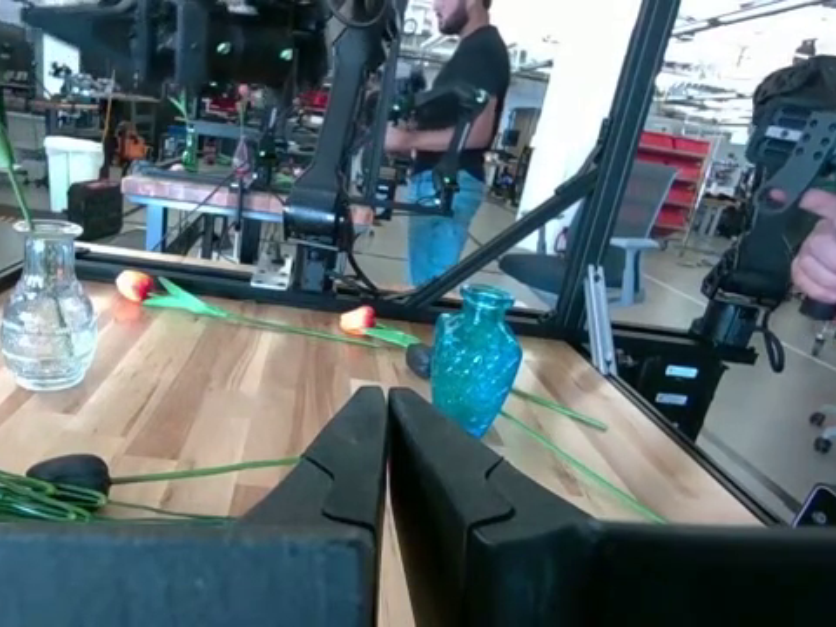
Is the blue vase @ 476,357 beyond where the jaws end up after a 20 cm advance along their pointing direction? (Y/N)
Y
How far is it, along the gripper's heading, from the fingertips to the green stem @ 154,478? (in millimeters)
225 mm
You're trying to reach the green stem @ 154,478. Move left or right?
left
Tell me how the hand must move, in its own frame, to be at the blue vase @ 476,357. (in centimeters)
right 9.8 cm, then down 12.7 cm, then forward 31.5 cm
